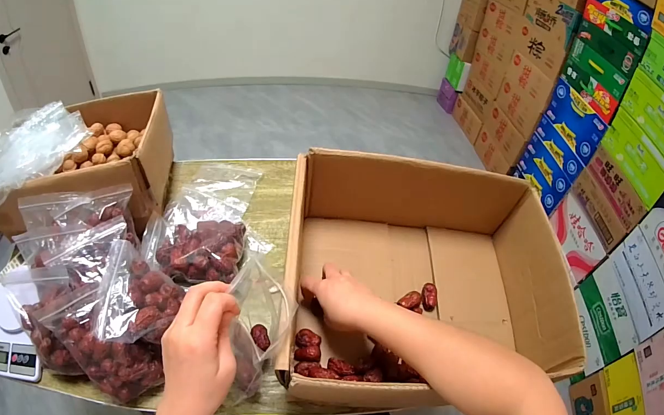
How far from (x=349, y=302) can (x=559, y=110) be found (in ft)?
5.424

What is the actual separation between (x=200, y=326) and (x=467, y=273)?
49.3cm

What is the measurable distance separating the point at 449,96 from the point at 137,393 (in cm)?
271.7

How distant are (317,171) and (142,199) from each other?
0.295m

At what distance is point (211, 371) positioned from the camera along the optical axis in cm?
24.7

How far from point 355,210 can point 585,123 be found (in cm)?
140.7

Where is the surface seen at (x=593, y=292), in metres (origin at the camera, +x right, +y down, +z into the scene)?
(1.165, 0.314, 1.112)

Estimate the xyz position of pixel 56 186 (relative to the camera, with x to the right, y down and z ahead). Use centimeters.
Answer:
(-42.4, -4.8, 39.7)

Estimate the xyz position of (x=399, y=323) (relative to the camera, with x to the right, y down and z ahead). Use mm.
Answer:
(77, 125, 351)

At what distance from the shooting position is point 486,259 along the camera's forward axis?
0.609 m

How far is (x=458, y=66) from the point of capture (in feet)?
7.637

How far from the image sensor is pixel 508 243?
0.597 meters

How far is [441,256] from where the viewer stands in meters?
0.601

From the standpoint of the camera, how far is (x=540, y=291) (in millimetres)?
475

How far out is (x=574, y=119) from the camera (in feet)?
4.228

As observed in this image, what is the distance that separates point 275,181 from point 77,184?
40.2cm

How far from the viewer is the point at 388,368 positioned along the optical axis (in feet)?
1.404

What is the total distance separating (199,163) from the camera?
2.373 feet
